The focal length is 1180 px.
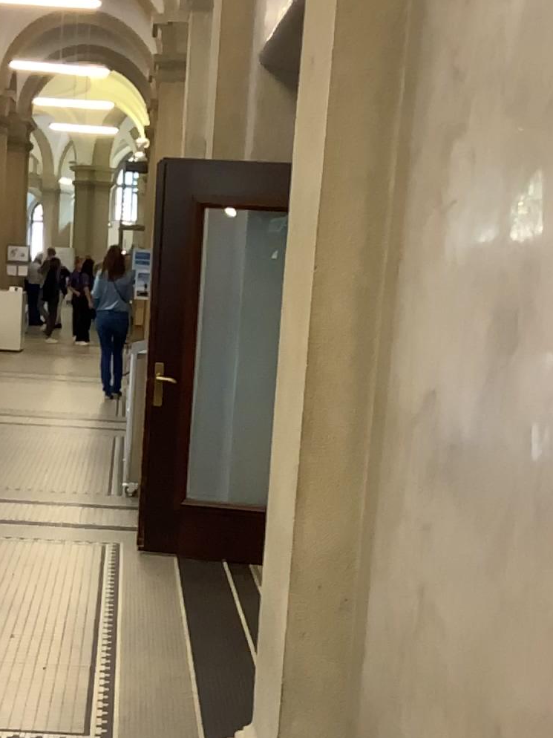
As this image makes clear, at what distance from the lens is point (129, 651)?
4.75 meters

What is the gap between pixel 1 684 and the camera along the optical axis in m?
4.28

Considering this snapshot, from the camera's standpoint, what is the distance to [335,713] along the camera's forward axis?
298 cm

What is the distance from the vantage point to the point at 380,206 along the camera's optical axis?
9.42 ft

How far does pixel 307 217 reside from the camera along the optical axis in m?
2.99

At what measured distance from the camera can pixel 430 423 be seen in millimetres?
2387

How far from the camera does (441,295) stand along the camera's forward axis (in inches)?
93.0

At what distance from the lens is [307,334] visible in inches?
119

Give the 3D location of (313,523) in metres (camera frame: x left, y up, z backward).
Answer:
(-0.10, -0.40, -3.09)

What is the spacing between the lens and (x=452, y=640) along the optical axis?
212 cm

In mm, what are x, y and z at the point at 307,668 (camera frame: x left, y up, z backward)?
(-83, -785, -3077)

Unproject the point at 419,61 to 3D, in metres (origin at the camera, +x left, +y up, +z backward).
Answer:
(-0.31, 0.66, -2.66)
